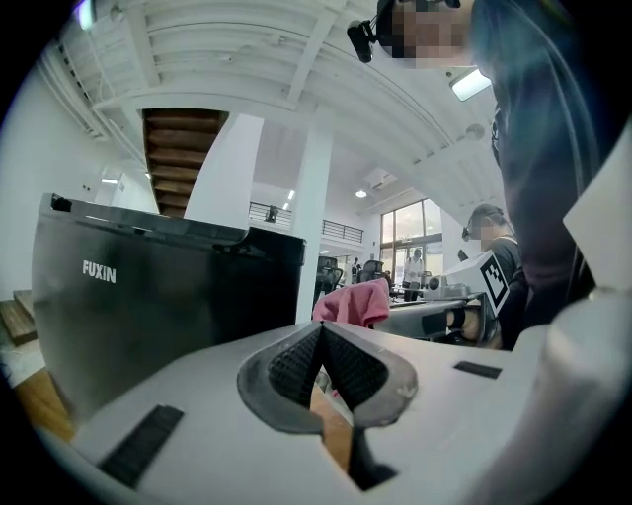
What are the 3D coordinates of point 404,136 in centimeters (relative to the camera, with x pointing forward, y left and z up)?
(151.0, -110.3, 146.3)

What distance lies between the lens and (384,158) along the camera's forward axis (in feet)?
5.569

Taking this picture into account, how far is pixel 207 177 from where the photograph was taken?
3.419 feet

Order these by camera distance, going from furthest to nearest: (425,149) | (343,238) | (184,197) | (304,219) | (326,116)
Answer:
(343,238) → (184,197) → (425,149) → (326,116) → (304,219)

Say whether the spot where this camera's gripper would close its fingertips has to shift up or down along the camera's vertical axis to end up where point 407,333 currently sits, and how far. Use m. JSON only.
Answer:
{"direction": "down", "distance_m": 0.027}

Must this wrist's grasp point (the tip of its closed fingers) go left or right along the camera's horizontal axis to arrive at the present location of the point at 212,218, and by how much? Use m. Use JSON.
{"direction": "left", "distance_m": 1.194}

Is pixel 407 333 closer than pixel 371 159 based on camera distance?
Yes

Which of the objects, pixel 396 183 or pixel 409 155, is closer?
pixel 409 155

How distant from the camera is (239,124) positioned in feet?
4.201

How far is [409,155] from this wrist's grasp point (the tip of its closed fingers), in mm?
2582

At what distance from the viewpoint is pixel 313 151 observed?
46.77 inches

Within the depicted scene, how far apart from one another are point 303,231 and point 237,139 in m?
1.518

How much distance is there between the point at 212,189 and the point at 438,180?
3366mm

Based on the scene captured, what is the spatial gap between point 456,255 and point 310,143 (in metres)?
5.528

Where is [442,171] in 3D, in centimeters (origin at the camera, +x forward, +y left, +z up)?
(173.1, -188.0, 118.6)

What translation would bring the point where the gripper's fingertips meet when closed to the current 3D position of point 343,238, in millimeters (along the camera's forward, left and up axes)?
(7627, -1233, 605)

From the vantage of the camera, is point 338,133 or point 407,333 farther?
point 338,133

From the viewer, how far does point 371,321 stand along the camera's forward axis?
11.6cm

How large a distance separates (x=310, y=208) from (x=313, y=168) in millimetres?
376

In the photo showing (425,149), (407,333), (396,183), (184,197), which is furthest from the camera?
(396,183)

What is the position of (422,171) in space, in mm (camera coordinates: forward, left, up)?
(1867, -1572, 1192)

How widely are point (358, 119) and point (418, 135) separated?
79.9cm

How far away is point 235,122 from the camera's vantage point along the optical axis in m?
1.154

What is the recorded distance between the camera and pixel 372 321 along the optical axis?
0.115 m

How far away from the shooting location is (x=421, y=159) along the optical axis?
1800mm

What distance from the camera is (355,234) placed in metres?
7.831

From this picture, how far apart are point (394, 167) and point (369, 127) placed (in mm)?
642
